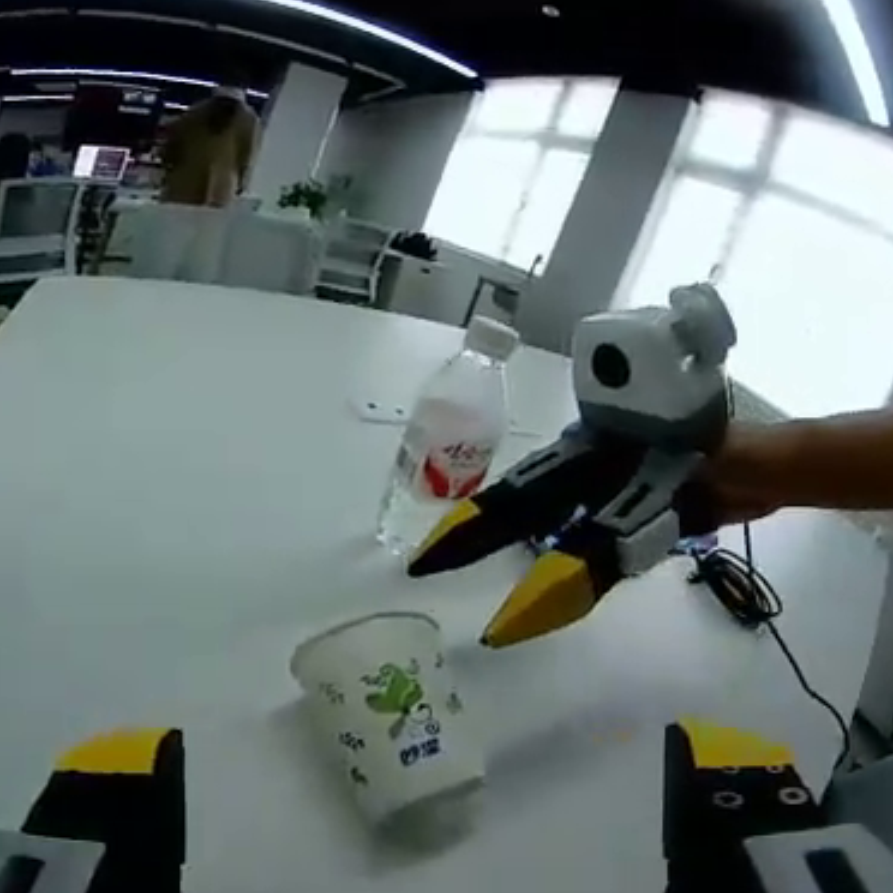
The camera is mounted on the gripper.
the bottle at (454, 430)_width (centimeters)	5.6
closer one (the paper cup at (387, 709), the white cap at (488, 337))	paper cup
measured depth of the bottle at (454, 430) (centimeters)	30.2
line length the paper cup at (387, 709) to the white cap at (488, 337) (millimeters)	211
